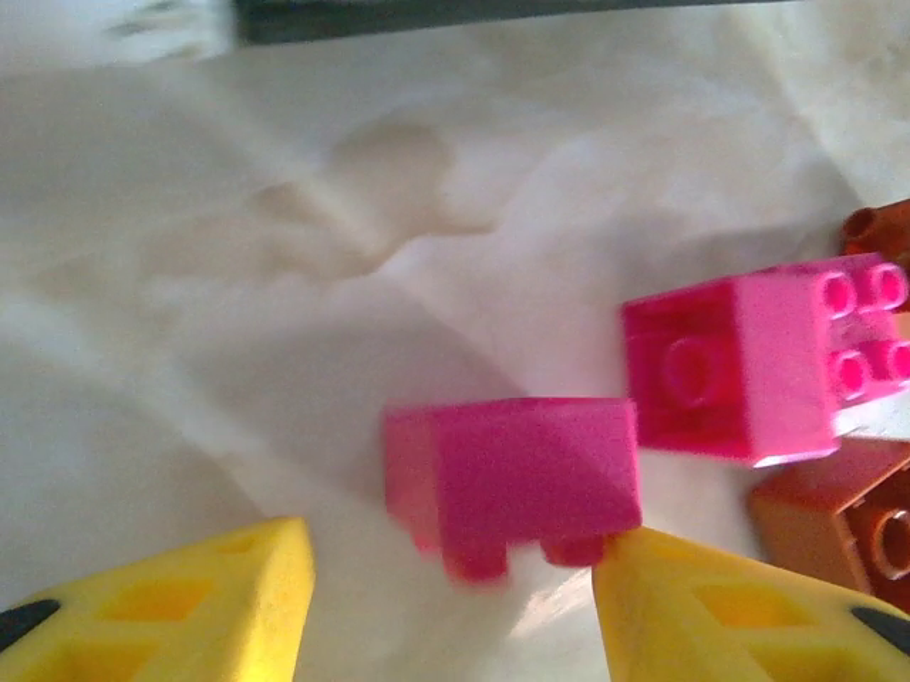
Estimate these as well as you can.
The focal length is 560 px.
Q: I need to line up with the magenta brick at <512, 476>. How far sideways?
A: right 0.3 in
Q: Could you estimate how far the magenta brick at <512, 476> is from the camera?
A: 3.0 in
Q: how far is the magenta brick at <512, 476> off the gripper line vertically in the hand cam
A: up 0.9 in
